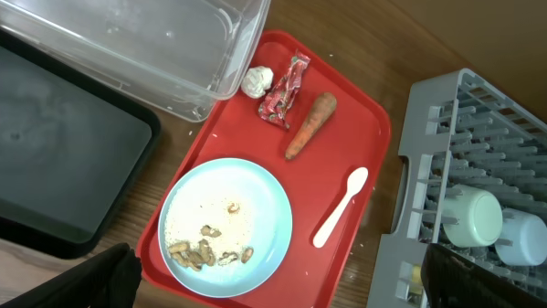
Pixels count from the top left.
3D dist the spot at pixel 80,302 to the spot at pixel 104,187:
33.5 centimeters
distance camera to the spot at pixel 80,302:
7.1 centimeters
the spot at pixel 361,195 distance from lens:
51.0 centimeters
lens-to-spot at pixel 104,187 distance:
36.5 centimeters
spatial distance the spot at pixel 67,69 to the spot at pixel 480,218:
65.2 centimeters
measured depth of the spot at pixel 480,218:
49.7 centimeters
